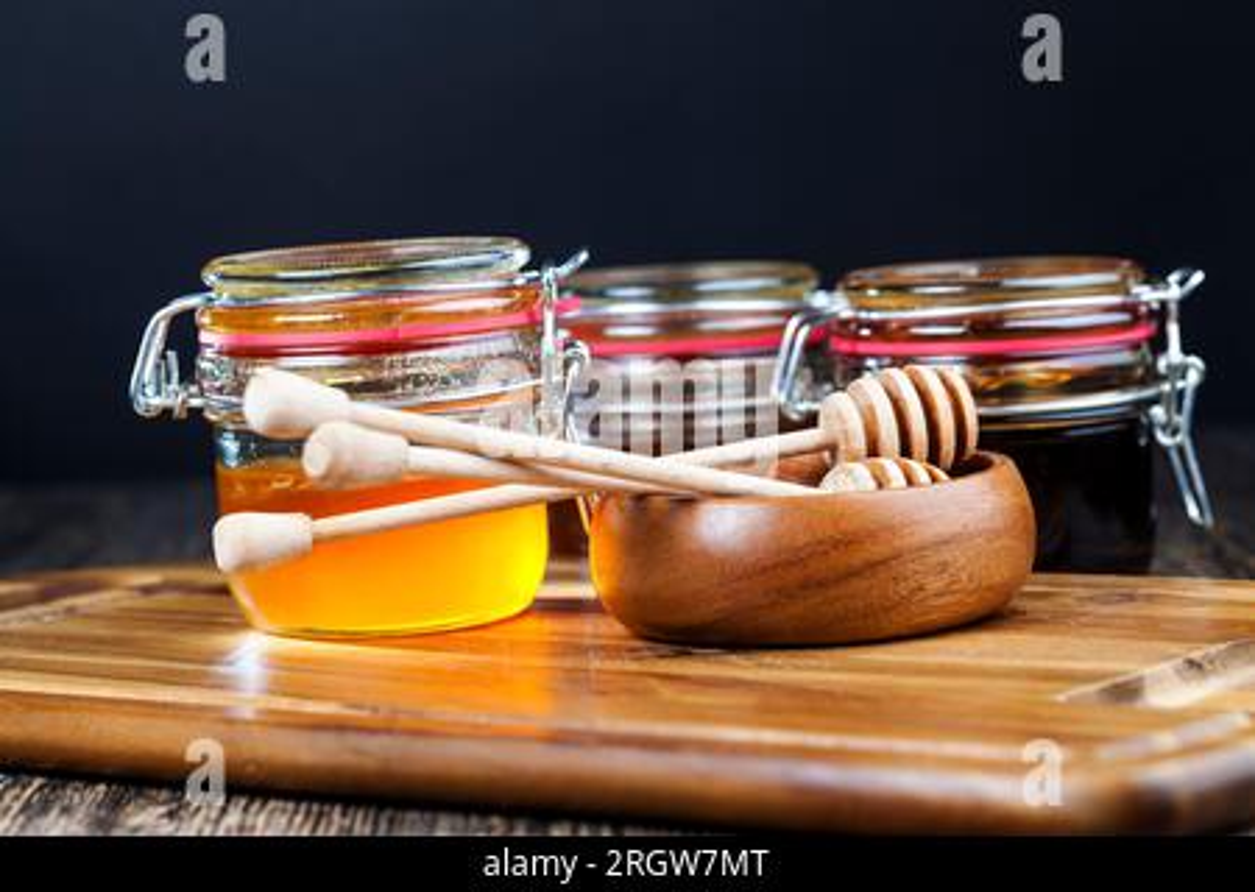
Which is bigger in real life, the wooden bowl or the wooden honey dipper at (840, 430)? The wooden honey dipper.
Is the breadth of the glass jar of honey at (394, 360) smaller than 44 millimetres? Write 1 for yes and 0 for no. 0
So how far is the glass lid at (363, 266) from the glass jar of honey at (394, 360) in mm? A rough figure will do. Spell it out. Twenty-two millimetres.
